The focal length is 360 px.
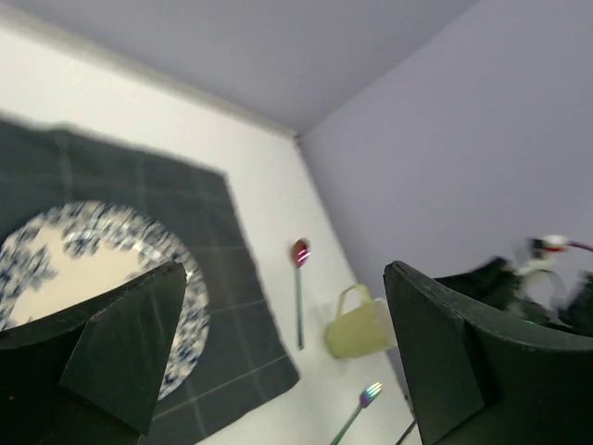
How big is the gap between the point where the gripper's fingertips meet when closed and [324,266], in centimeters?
52.4

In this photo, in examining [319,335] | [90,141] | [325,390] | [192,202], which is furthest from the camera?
[319,335]

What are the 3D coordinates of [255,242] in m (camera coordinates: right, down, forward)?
(-0.065, 0.021, 0.535)

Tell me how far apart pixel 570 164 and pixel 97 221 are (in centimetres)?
75.8

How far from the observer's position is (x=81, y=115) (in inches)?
15.12

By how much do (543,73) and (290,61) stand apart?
483 mm

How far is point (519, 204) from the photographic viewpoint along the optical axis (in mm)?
695

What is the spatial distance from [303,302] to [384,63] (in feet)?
1.826

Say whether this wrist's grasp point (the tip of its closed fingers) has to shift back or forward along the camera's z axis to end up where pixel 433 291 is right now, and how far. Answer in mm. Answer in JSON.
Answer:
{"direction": "back", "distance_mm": 43}

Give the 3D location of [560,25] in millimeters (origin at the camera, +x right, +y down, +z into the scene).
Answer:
(486, -377, 670)

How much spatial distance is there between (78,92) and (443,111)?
2.259 feet

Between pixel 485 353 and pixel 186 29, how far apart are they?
635mm

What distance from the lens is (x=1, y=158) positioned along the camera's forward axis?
0.302m

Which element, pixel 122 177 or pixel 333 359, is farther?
pixel 333 359

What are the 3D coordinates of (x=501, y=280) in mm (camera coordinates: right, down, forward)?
(247, 64, 439)

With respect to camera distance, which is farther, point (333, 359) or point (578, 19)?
point (578, 19)

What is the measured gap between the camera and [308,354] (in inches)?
20.93

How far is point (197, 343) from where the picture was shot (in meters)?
0.379

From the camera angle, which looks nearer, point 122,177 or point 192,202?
point 122,177

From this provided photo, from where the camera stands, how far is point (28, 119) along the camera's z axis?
0.337 m

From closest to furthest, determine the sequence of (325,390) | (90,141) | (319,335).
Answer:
(90,141)
(325,390)
(319,335)

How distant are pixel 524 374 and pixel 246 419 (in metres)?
0.405

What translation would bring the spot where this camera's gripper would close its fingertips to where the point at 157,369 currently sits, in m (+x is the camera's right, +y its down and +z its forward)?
(-0.042, 0.032, -0.027)

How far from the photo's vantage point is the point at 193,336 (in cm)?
37.9

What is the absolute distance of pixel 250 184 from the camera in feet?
1.908

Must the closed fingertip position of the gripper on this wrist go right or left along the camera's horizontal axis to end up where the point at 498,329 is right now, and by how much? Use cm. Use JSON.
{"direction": "right", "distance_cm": 4.9}

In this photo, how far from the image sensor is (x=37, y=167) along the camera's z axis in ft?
1.057
